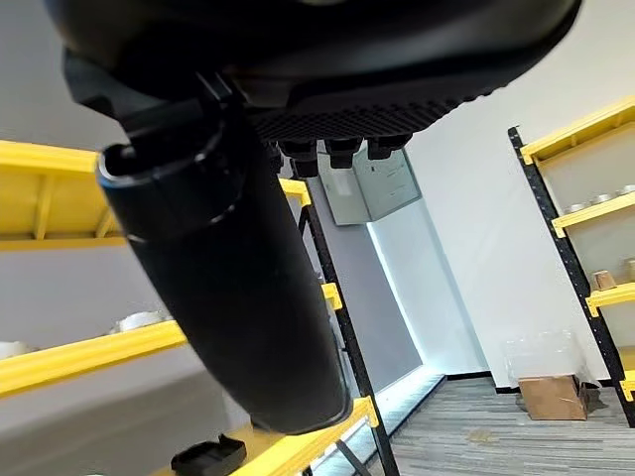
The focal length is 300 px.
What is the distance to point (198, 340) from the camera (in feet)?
0.206

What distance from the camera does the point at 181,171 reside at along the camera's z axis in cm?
4.8

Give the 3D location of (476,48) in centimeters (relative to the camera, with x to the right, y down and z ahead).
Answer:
(2.4, -3.0, 4.5)

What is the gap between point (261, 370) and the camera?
2.66 inches

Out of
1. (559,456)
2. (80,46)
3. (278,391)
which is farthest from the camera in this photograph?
(559,456)

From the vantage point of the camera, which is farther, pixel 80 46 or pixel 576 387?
pixel 576 387

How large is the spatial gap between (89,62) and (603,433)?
6.893 feet

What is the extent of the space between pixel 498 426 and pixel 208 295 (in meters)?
2.221

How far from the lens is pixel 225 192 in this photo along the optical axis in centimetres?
5.1

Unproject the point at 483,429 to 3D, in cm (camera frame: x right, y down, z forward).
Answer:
(97.3, 106.9, 173.2)

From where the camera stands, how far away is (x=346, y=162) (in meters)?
0.120

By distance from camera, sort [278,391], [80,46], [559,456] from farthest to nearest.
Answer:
[559,456]
[278,391]
[80,46]

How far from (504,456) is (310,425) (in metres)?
1.906

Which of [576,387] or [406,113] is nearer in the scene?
[406,113]

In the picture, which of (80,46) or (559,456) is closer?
(80,46)

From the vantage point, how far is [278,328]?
63 millimetres

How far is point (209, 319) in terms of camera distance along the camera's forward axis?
6.0 cm

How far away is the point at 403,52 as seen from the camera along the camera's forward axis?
1.77 inches

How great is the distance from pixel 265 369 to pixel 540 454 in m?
1.918

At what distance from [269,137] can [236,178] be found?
0.025 m

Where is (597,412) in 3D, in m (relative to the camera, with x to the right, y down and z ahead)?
(1.479, 0.871, 1.538)

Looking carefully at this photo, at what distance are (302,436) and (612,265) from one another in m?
1.490

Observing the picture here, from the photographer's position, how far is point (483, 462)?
1.447 metres
